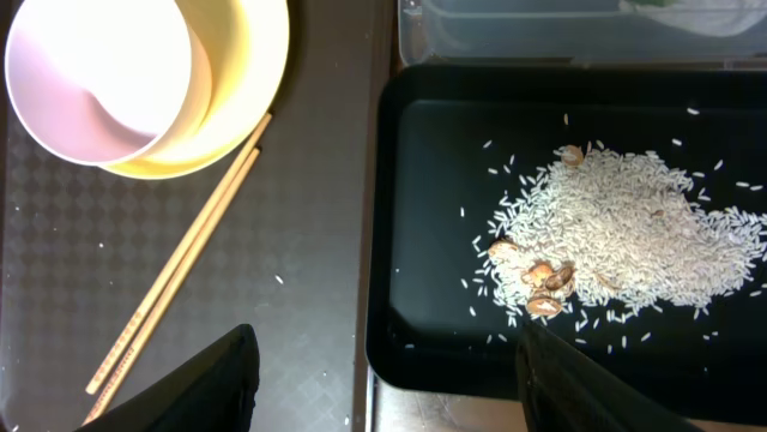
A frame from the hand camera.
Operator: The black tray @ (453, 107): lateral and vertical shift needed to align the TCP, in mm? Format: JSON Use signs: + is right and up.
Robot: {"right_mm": 47, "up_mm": 29}
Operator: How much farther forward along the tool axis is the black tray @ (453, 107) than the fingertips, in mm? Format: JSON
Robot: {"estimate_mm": 191}
